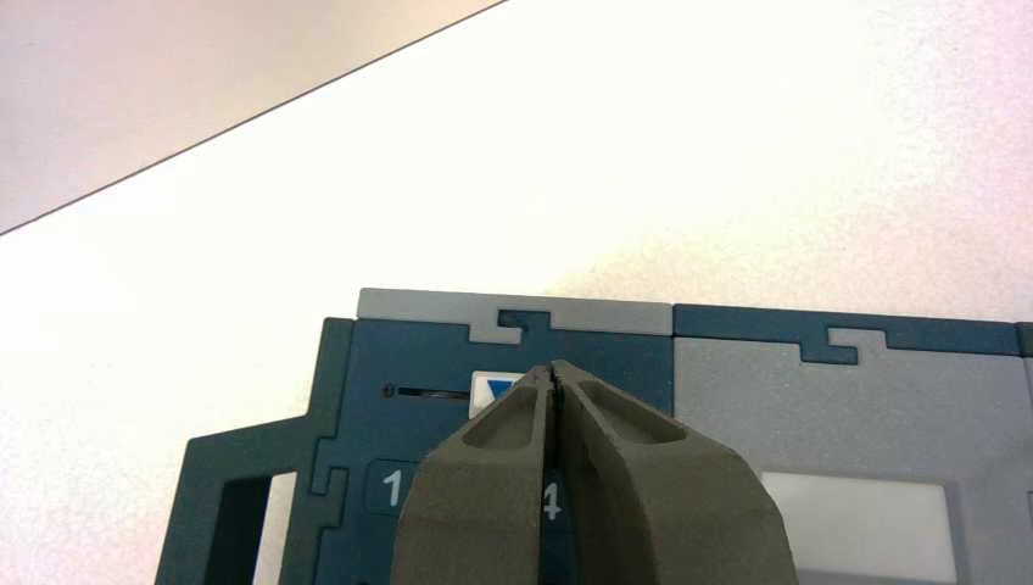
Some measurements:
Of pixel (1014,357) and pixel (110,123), pixel (110,123) is lower.
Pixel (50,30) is 8.8 cm above the work surface.
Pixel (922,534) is 8.6 cm above the work surface.
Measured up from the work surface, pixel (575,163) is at 0.0 cm.
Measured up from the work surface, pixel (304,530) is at 8.9 cm.
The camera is 24.8 cm above the work surface.
